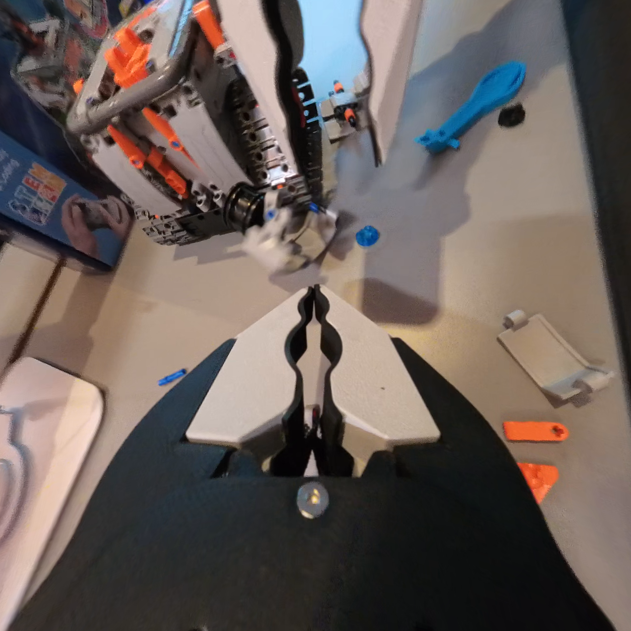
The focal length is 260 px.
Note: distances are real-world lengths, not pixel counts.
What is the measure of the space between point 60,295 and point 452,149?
0.425 m

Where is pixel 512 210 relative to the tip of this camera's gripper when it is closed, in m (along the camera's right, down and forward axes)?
(0.124, -0.051, 0.015)

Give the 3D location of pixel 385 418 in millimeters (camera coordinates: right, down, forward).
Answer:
(18, 26, 68)

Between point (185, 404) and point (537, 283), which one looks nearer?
point (185, 404)

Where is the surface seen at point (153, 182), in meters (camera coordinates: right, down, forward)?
(-0.111, -0.091, 0.182)

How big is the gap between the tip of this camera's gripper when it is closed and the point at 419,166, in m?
0.134

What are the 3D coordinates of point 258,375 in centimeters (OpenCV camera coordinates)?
(-1.7, 1.8, 8.0)

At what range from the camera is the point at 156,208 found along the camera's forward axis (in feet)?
0.664

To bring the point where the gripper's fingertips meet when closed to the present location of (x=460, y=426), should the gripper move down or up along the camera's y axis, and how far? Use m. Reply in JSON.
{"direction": "down", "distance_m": 0.043}

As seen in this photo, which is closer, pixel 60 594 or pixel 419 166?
pixel 60 594

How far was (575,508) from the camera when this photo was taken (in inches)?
4.60

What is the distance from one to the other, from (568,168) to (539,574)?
21.4 centimetres

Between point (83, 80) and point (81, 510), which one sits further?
point (81, 510)

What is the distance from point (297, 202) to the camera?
0.640ft

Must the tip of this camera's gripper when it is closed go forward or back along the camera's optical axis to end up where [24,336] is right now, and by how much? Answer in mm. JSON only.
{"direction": "forward", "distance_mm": 154}

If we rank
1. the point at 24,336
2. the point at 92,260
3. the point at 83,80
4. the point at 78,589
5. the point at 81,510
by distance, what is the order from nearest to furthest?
the point at 78,589 < the point at 83,80 < the point at 81,510 < the point at 92,260 < the point at 24,336

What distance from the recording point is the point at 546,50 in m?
0.193

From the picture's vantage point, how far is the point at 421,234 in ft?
0.597

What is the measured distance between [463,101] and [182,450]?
282 mm

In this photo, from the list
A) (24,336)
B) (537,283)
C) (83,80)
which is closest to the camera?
(537,283)

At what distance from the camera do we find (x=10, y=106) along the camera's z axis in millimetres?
209

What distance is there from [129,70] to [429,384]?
0.223 meters

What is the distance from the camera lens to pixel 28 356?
0.950 feet

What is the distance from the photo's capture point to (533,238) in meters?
0.157

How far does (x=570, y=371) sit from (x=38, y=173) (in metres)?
0.404

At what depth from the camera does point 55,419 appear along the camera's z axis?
238 mm

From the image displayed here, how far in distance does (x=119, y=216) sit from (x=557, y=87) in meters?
0.402
